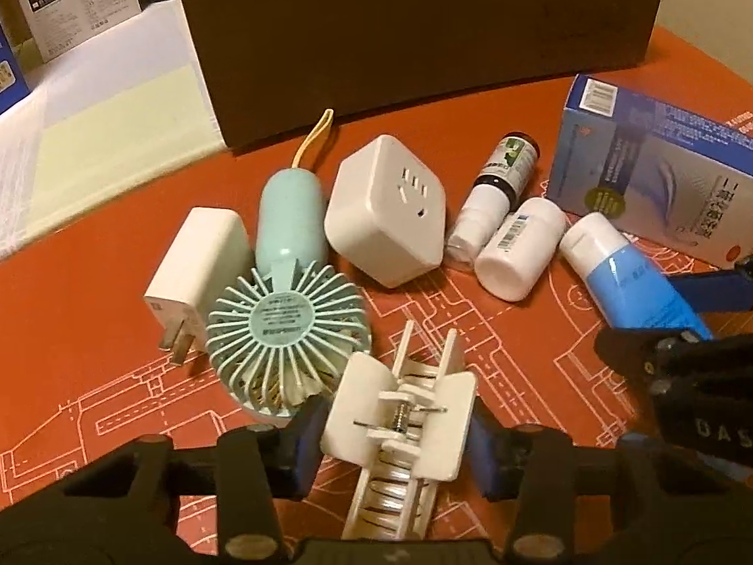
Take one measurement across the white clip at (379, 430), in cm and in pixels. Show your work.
Physical size ~ 3.9 cm
Edges: (327, 419), (464, 448)
Size in pixels = sqrt((464 - 327)**2 + (448 - 419)**2) = 140 px
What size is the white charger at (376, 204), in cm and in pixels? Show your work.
Physical size ~ 6.2 cm
Edges: (338, 168), (439, 264)
Size in pixels = sqrt((439 - 338)**2 + (264 - 168)**2) = 139 px
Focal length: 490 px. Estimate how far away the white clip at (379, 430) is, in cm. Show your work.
Distance from the camera = focal length * physical size / size in pixels = 490 * 3.9 / 140 = 13.7 cm
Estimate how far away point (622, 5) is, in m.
0.288
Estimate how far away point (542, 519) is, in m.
0.067
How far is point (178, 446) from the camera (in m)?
0.179
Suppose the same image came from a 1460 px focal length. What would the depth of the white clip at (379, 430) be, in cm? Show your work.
Distance from the camera = focal length * physical size / size in pixels = 1460 * 3.9 / 140 = 40.7 cm
